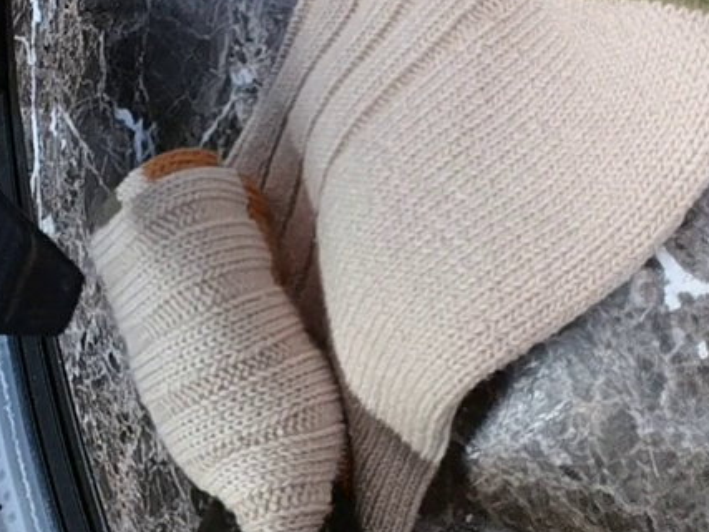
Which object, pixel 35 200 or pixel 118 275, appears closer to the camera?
pixel 118 275

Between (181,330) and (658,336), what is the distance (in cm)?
6.8

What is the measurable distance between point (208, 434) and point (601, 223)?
0.200ft

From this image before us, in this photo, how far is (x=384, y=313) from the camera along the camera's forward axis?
79 mm

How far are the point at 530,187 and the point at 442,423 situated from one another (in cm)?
3.4

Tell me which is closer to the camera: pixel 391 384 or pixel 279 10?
pixel 391 384

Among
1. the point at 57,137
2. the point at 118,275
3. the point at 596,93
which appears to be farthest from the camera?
the point at 57,137

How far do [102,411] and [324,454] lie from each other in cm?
11.3

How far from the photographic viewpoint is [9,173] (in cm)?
23.0

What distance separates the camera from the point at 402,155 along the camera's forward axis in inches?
3.20

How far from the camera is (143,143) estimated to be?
148mm

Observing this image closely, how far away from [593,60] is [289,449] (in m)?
0.067

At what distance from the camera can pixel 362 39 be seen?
0.090m

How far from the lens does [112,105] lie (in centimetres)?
16.2

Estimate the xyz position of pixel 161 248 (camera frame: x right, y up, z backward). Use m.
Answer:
(-0.030, 0.003, -0.084)

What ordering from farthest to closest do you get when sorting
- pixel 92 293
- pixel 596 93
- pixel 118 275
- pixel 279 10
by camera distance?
pixel 92 293 > pixel 279 10 > pixel 118 275 > pixel 596 93

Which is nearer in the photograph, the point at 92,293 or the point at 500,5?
the point at 500,5

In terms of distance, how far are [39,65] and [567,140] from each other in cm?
22.9

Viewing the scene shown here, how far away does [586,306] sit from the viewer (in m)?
0.068

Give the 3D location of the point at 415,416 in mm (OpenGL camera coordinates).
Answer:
(9, -21, -79)

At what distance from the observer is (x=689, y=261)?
67 millimetres

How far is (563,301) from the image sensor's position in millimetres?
68

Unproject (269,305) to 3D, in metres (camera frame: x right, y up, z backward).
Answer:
(-0.013, -0.006, -0.086)
